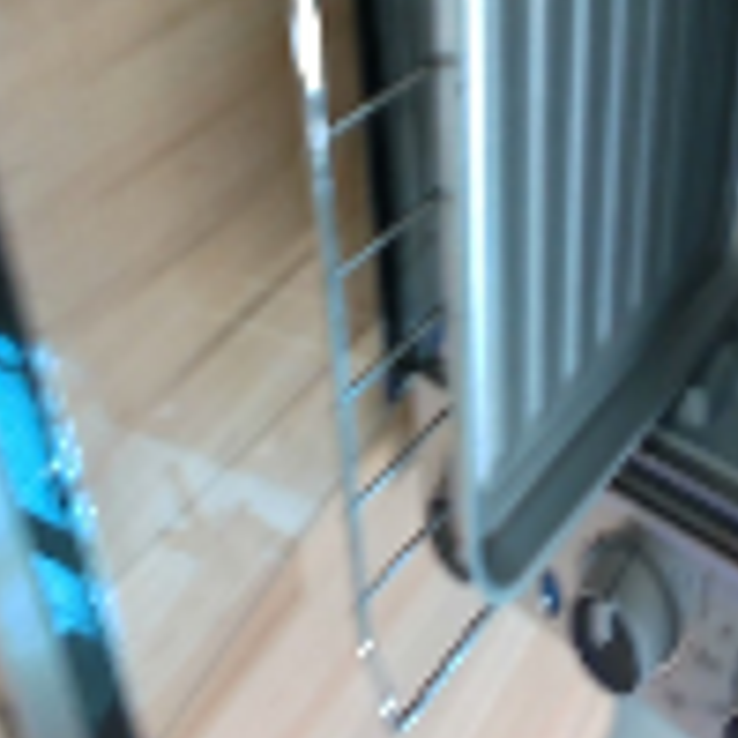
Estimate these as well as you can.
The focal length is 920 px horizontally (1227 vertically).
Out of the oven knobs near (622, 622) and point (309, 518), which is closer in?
oven knobs near (622, 622)
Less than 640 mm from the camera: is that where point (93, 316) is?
Yes
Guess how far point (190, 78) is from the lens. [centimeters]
28.0
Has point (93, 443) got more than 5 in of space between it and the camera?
Yes
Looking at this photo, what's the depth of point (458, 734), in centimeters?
53.4
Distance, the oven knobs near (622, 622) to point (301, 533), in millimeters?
128
